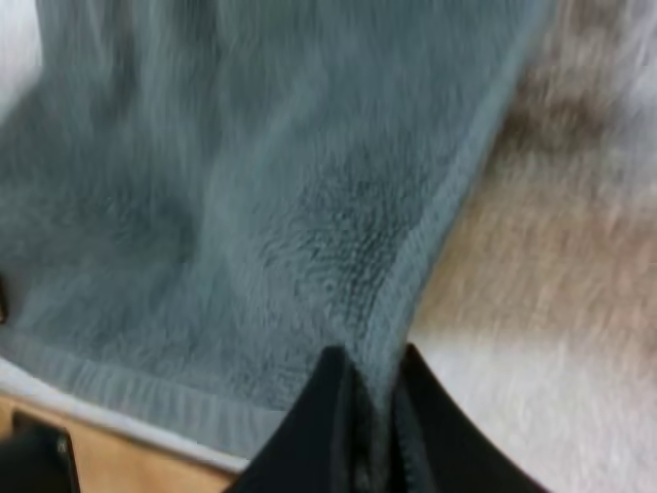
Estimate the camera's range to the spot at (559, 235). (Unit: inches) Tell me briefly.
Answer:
From where the picture was taken, the spot at (559, 235) is about 7.2 inches away.
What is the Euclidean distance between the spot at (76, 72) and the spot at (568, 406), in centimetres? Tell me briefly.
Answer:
Straight-line distance, the spot at (76, 72) to the spot at (568, 406): 29.0 centimetres.
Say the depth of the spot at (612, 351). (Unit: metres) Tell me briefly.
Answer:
Along the camera's viewing axis, the spot at (612, 351) is 0.180 metres out.
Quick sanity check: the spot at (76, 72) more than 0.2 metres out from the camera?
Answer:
yes
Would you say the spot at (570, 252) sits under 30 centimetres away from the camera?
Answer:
yes
